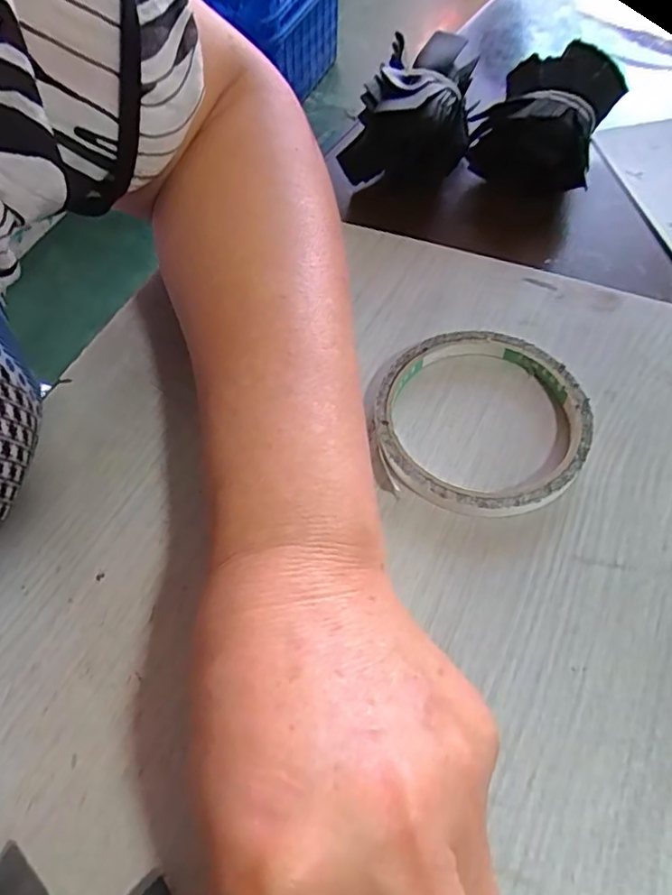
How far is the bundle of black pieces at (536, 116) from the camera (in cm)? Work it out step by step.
Edge pixels: (578, 40), (512, 187)
Real span ≈ 9.2 cm
Span in the image = √((578 − 512)² + (187 − 40)²) = 161 px
Focal length ≈ 580 px
Distance = focal length × real span ÷ span in the image = 580 × 9.2 ÷ 161 = 33.1 cm
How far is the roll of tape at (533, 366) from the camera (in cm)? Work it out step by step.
Edge pixels: (371, 423), (593, 423)
Real span ≈ 9.5 cm
Span in the image = 593 − 371 = 222 px
Distance = focal length × real span ÷ span in the image = 580 × 9.5 ÷ 222 = 24.8 cm
